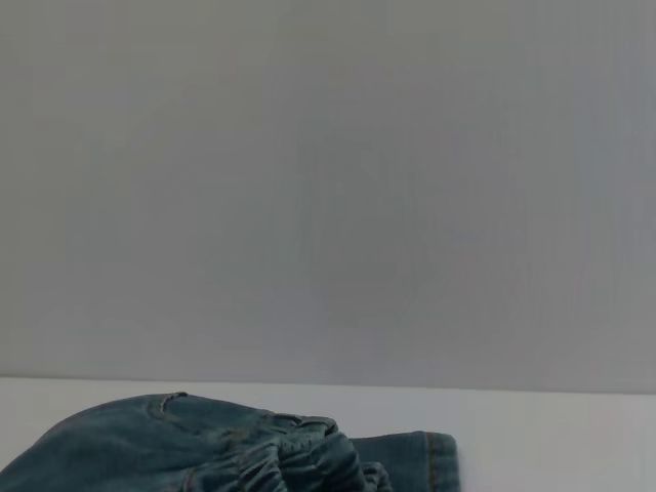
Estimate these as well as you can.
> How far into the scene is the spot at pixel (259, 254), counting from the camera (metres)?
approx. 0.510 m
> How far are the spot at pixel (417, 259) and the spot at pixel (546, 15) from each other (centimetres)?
approx. 18.2 cm
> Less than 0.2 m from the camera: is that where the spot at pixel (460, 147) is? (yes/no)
no
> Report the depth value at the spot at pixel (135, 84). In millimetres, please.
approx. 500 mm
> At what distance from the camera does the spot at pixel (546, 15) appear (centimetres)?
approx. 38.0 cm
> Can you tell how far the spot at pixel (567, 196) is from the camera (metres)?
approx. 0.407 m
